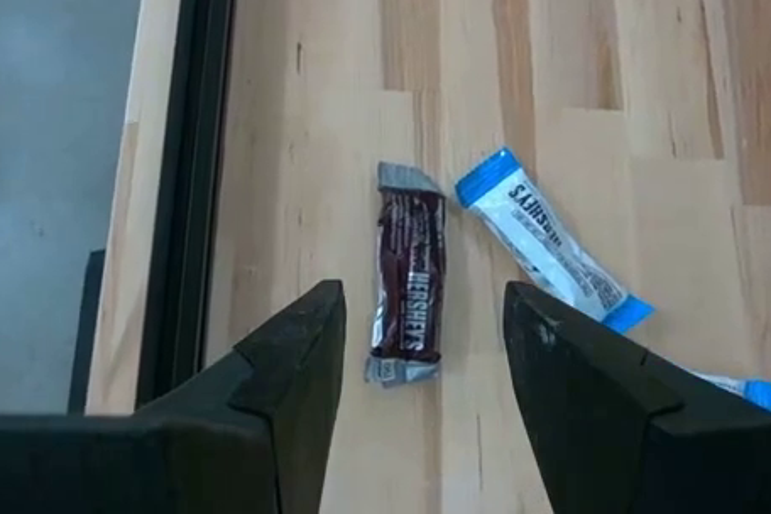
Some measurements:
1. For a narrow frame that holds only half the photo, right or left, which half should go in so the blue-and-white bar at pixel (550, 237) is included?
right
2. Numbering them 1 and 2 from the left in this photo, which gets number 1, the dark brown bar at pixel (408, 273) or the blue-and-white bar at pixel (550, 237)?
the dark brown bar
